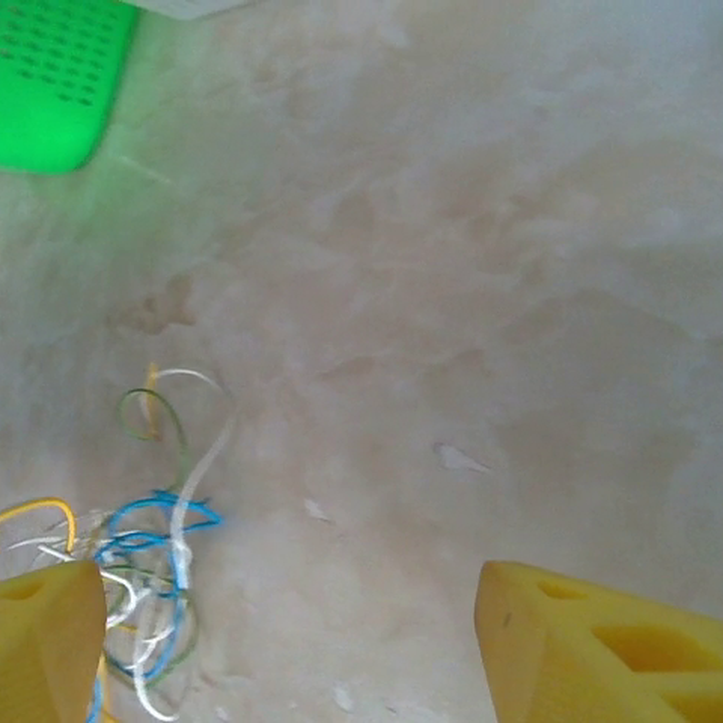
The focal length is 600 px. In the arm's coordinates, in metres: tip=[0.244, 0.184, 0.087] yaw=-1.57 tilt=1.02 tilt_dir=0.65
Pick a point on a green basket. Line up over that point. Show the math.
Green basket: at (5, 83)
Spot straight below the gripper: (507, 573)
Offset right in the image: about -0.203 m
Offset up in the image: about 0.232 m
Image right, in the arm's axes = (cos(yaw), sin(yaw)) = (cos(-1.57), sin(-1.57)) = (0.001, -1.000)
Image up, in the arm's axes = (-sin(yaw), cos(yaw)) = (1.000, 0.001)
Move = offset right * image right + offset up * image up = -0.203 * (0.001, -1.000) + 0.232 * (1.000, 0.001) = (0.232, 0.203) m
New position = tip + move = (0.244, 0.184) + (0.232, 0.203) = (0.476, 0.387) m
Distance to move = sqrt(0.232^2 + 0.203^2) = 0.308 m
Lined up already (within 0.02 m)? 0.308 >= 0.02, so no
